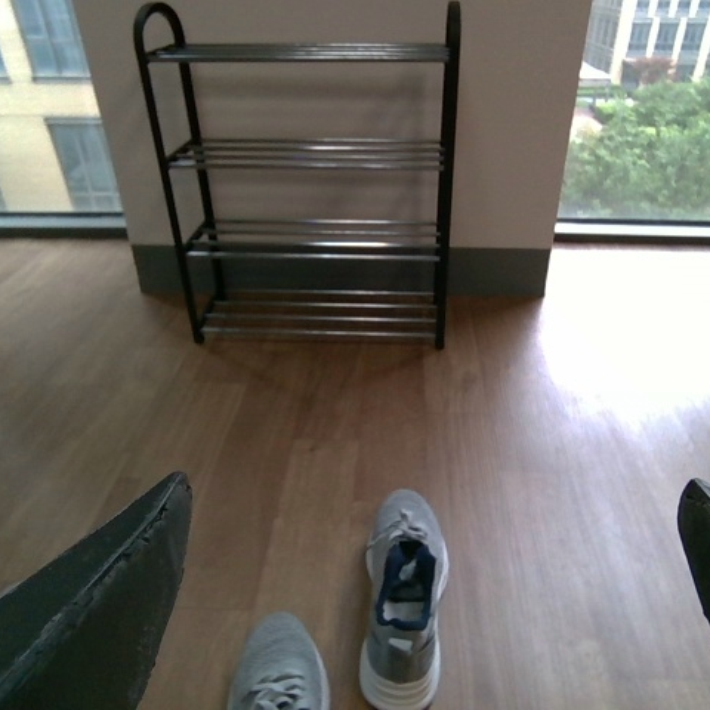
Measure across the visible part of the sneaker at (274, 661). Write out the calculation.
Real size ≈ 7.4 cm
Endpoints: (241, 661), (321, 661)
Size in pixels = 321 − 241 = 80 px
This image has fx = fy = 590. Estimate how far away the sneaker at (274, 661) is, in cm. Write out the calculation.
Distance from the camera = focal length × real size ÷ size in pixels = 590 × 7.4 ÷ 80 = 54.6 cm
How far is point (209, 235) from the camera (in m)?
1.276
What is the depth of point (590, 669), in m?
0.603
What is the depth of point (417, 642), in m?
0.535
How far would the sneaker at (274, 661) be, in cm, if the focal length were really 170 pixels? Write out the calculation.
Distance from the camera = focal length × real size ÷ size in pixels = 170 × 7.4 ÷ 80 = 15.7 cm
